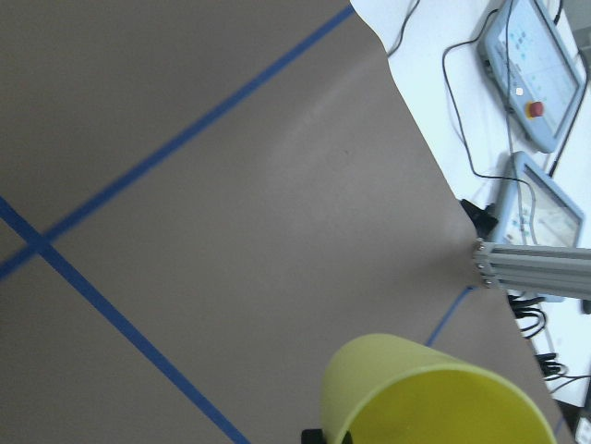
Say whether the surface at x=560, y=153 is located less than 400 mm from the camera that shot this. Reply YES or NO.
NO
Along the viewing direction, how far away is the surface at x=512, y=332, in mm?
772
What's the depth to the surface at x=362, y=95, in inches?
20
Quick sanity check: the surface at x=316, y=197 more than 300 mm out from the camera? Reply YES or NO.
YES
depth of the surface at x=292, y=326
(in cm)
46
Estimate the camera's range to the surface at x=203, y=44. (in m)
0.37
